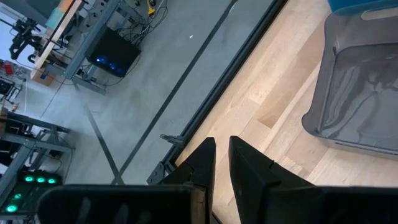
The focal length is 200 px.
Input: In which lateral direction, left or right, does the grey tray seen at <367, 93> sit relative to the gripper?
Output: Going by the photo, right.
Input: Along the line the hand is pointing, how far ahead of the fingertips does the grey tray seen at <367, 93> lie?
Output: About 199 mm along the axis.
